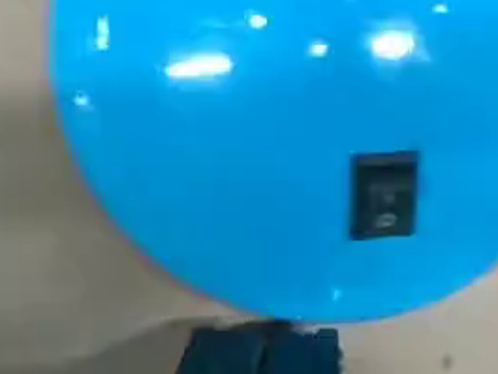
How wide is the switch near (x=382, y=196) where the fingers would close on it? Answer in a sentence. In reality, the switch near (x=382, y=196) is 14 millimetres wide.
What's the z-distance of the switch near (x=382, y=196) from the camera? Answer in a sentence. The distance between the camera and the switch near (x=382, y=196) comes out to 157 millimetres.
